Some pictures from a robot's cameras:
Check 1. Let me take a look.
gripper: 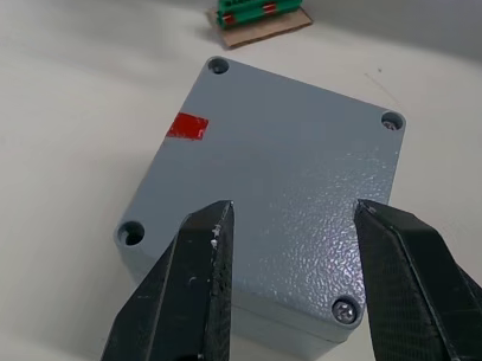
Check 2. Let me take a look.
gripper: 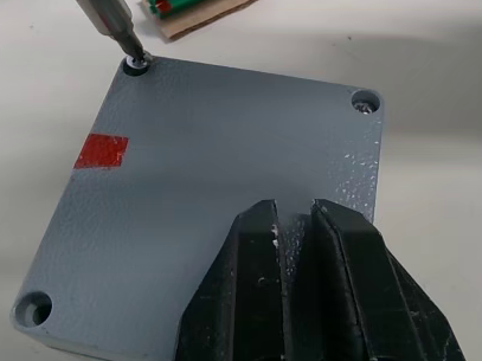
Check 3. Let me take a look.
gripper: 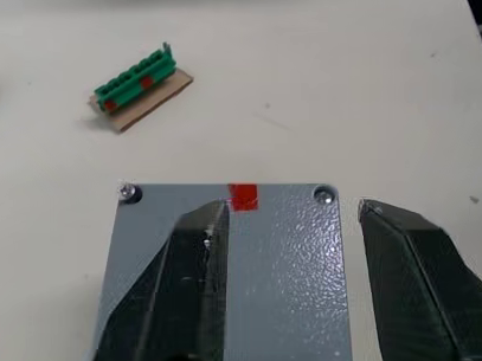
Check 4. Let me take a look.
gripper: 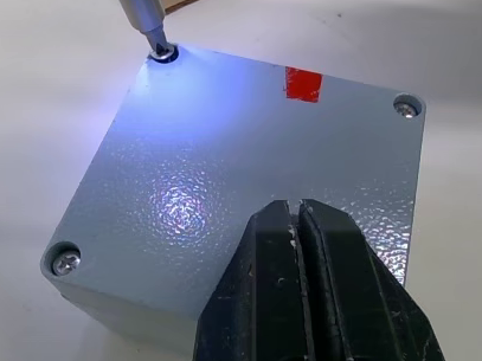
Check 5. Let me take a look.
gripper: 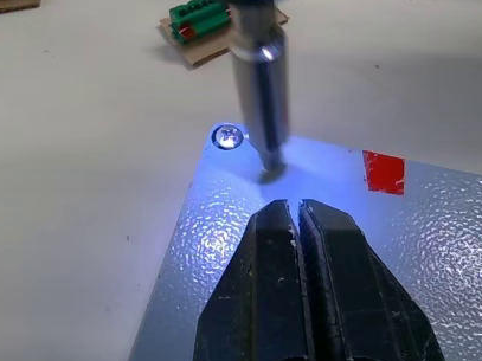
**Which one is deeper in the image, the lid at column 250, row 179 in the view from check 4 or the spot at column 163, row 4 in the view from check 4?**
The spot at column 163, row 4 in the view from check 4.

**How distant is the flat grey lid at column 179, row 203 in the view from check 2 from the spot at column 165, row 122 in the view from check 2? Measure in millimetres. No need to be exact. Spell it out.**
Twenty-one millimetres.

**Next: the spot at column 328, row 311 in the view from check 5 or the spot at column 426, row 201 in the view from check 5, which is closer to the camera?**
The spot at column 328, row 311 in the view from check 5.

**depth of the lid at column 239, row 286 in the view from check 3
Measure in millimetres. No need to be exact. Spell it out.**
One hundred thirty-four millimetres.

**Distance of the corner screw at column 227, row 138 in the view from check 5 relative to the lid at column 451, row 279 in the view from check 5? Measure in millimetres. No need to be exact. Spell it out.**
Fifty-eight millimetres.

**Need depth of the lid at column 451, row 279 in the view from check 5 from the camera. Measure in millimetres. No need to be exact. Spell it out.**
Ninety-three millimetres.

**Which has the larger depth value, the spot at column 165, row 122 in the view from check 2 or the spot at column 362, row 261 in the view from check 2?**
The spot at column 165, row 122 in the view from check 2.

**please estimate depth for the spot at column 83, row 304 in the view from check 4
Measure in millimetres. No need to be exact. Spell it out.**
One hundred six millimetres.

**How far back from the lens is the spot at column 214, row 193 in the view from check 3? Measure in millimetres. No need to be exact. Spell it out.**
One hundred fifty-one millimetres.

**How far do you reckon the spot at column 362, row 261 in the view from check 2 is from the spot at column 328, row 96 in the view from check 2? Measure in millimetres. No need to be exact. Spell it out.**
Fifty-four millimetres.

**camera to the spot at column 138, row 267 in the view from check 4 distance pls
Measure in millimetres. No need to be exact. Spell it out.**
Ninety-three millimetres.

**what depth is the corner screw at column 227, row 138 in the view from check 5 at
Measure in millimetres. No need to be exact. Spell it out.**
One hundred eleven millimetres.

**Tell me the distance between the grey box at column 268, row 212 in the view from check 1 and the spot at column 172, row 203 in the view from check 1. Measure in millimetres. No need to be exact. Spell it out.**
Twenty-seven millimetres.

